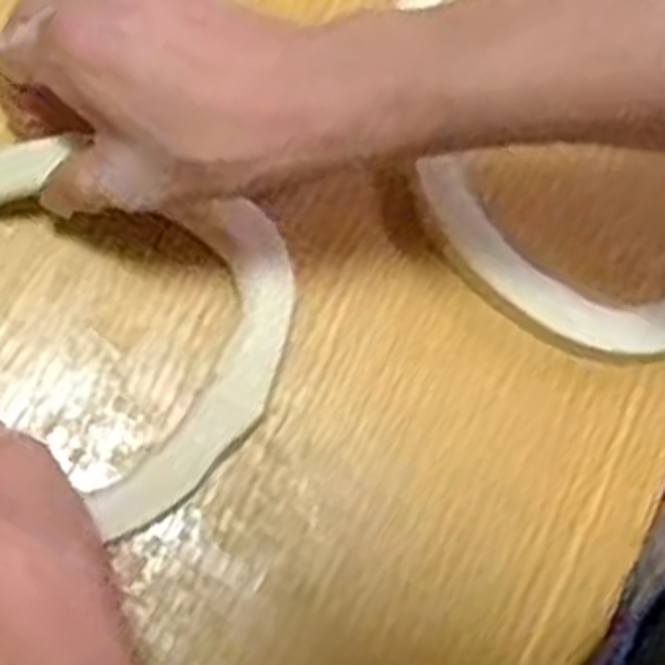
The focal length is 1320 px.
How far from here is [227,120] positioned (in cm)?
39.8

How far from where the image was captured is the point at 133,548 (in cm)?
47.4

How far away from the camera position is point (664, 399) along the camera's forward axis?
516 millimetres

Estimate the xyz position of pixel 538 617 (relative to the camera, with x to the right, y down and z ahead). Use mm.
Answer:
(74, 103, 495)

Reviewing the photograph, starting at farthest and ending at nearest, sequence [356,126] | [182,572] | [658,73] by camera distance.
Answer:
[182,572], [356,126], [658,73]

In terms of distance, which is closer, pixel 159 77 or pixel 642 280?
pixel 159 77

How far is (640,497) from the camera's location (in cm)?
51.0

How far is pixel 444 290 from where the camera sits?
51.4 centimetres

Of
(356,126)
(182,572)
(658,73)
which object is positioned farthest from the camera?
(182,572)

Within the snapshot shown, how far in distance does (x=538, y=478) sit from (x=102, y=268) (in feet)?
0.595

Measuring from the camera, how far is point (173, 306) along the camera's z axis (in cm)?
49.5

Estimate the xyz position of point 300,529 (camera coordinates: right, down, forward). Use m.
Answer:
(-0.012, 0.071, 0.486)

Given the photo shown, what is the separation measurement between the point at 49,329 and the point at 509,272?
0.570 ft

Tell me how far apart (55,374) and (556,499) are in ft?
0.630

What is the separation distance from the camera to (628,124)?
362 millimetres

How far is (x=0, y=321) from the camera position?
0.485m

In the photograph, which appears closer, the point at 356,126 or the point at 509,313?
the point at 356,126

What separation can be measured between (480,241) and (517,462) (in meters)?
0.084

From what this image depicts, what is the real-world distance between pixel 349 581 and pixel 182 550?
0.200 feet

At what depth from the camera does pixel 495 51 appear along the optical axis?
0.368 m

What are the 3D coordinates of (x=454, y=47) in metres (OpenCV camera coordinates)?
(0.034, -0.080, 0.374)

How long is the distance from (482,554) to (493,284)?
0.100 m
